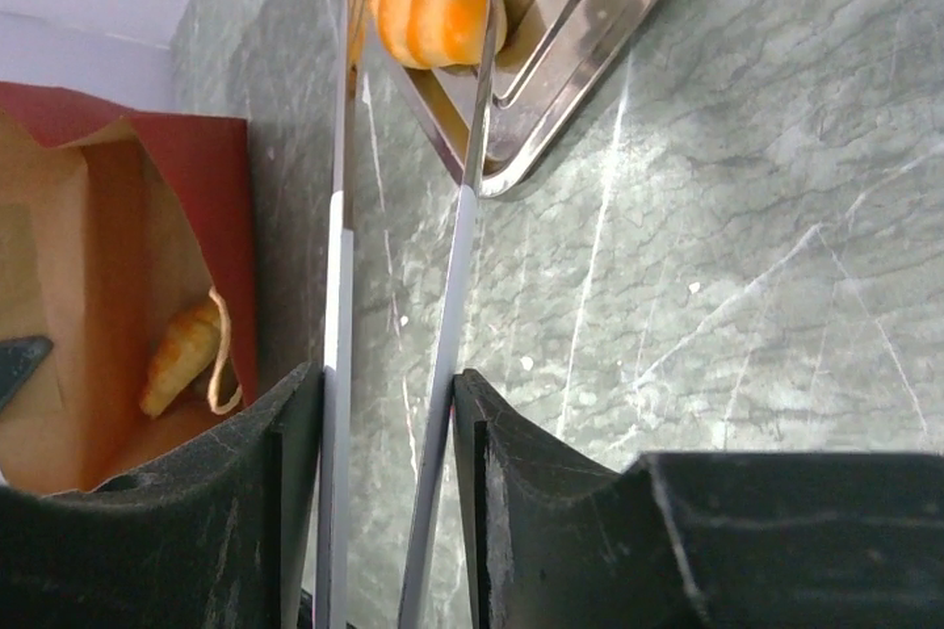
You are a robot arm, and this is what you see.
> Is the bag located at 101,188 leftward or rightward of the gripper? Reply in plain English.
In this image, the bag located at 101,188 sits on the gripper's left.
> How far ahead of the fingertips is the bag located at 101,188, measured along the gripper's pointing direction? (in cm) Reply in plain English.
The fingertips would draw level with the bag located at 101,188 after a forward move of 26.9 centimetres.
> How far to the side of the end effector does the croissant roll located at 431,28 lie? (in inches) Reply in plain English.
To line the gripper up with the croissant roll located at 431,28, it needs to move 0.6 inches to the right.
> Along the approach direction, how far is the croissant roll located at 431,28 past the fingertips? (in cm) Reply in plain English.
The axial distance from the jaws to the croissant roll located at 431,28 is 20.9 centimetres.
